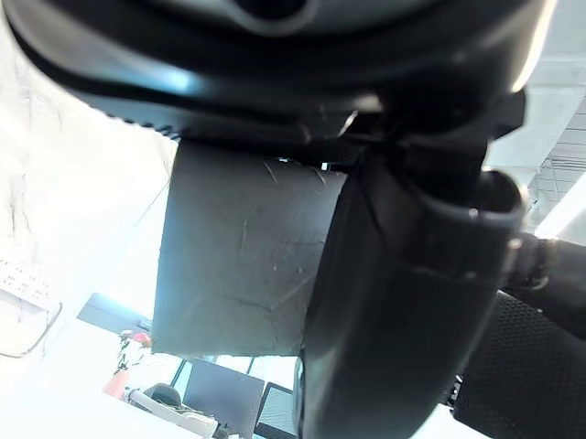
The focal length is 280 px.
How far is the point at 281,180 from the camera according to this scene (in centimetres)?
7.4

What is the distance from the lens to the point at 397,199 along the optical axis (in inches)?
1.81

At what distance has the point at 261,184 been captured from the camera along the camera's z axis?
7.3 cm

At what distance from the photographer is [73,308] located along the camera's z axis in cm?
89.0

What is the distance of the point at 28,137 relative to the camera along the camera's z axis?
656mm

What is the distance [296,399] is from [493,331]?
142mm

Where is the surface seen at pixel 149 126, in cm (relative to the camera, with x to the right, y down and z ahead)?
(-3.5, -2.4, 6.3)

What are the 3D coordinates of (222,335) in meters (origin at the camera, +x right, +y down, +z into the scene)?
(-0.022, 0.028, 0.075)

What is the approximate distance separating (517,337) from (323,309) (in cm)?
15.3

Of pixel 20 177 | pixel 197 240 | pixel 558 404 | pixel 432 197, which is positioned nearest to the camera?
pixel 432 197

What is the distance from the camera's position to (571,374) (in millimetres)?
135

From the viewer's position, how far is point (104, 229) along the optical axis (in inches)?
36.49

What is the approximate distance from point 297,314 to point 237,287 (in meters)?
0.02

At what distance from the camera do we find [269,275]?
0.07 meters

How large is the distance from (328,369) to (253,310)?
0.084 feet

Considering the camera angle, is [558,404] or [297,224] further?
[558,404]

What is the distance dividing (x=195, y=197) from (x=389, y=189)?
0.05 m

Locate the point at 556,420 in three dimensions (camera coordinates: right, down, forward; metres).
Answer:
(0.122, 0.091, 0.130)

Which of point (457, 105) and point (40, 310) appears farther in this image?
point (40, 310)

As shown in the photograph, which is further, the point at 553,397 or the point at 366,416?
the point at 553,397

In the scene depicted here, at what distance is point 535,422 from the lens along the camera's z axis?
0.439ft

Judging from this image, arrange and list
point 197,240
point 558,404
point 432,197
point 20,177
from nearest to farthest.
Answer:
point 432,197 → point 197,240 → point 558,404 → point 20,177

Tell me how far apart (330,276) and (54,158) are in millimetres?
957
